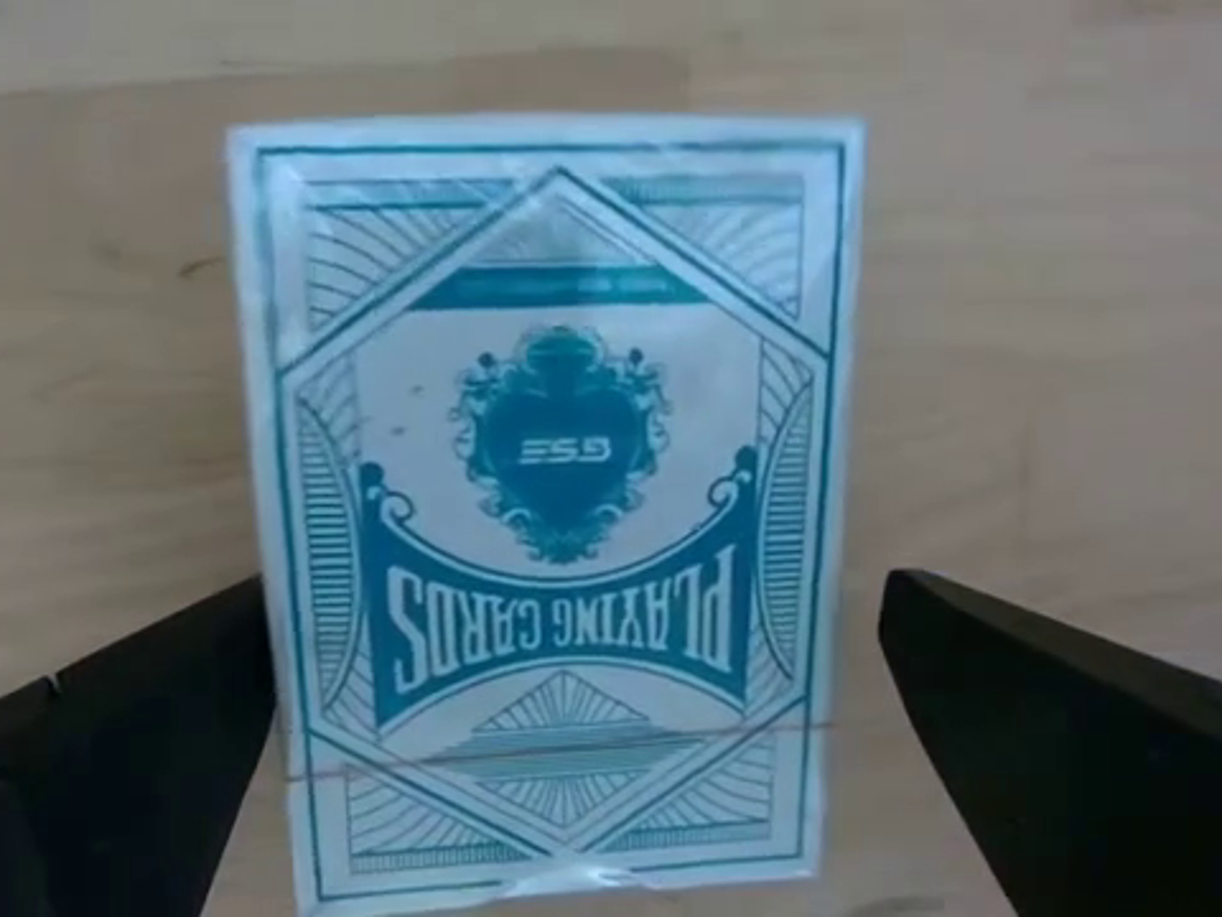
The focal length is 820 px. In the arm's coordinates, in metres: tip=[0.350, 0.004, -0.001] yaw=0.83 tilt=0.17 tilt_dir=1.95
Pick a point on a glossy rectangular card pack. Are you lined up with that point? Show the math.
Glossy rectangular card pack: pixel (553, 485)
Going straight down, the gripper lands at: (578, 603)
Gap right in the picture ≈ -0.006 m
Gap up in the picture ≈ 0.022 m
Picture right, in the arm's axes = (cos(yaw), sin(yaw)) = (cos(0.83), sin(0.83)) = (0.675, 0.738)
Picture up, in the arm's axes = (-sin(yaw), cos(yaw)) = (-0.738, 0.675)
Move = gap right × picture right + gap up × picture up = -0.006 × (0.675, 0.738) + 0.022 × (-0.738, 0.675) = (-0.020, 0.010) m
Goal = tip + move = (0.350, 0.004) + (-0.020, 0.010) = (0.330, 0.014) m
Distance to move = √((-0.020)² + 0.010²) = 0.022 m
Lined up (within 0.02 m)? 0.022 ≥ 0.02, so no
